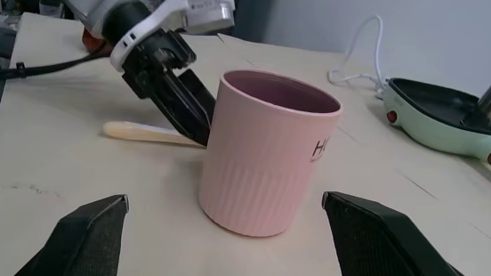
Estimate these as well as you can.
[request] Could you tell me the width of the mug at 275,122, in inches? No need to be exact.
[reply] The mug at 275,122: about 3 in.
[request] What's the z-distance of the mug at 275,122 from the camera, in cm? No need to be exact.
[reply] I'd estimate 20 cm.
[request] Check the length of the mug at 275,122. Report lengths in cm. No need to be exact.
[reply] It comes to about 12 cm.
